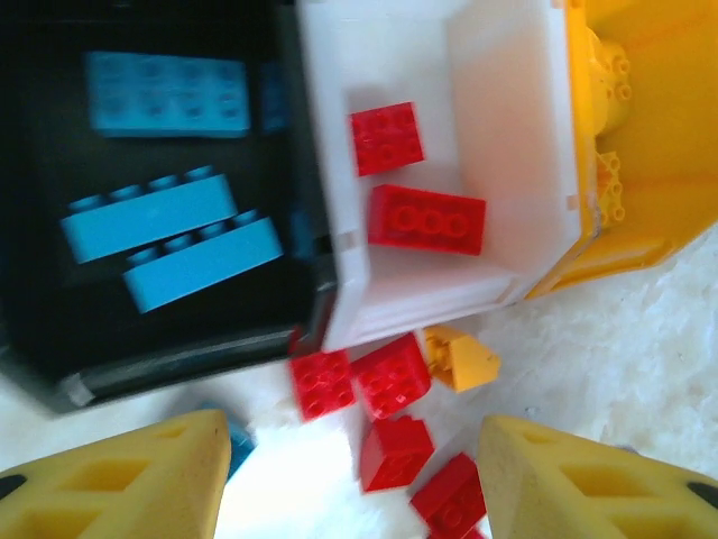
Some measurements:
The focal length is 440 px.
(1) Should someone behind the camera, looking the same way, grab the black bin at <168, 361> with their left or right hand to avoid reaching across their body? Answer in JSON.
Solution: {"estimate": "left"}
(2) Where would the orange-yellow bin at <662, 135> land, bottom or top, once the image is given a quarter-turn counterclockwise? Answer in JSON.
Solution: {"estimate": "top"}
